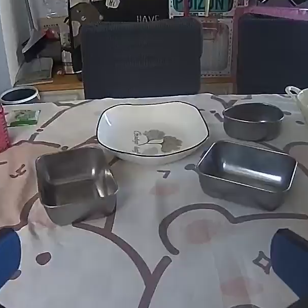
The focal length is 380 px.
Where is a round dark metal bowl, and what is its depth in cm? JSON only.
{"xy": [251, 121], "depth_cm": 73.1}
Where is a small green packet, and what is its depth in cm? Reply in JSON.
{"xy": [22, 117], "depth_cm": 81.3}
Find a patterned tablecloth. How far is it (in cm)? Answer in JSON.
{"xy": [146, 261], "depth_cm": 45.0}
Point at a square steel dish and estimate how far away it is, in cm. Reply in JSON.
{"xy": [75, 184], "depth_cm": 59.5}
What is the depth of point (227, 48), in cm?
232.2
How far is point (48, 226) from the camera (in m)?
0.509
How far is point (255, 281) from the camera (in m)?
0.412
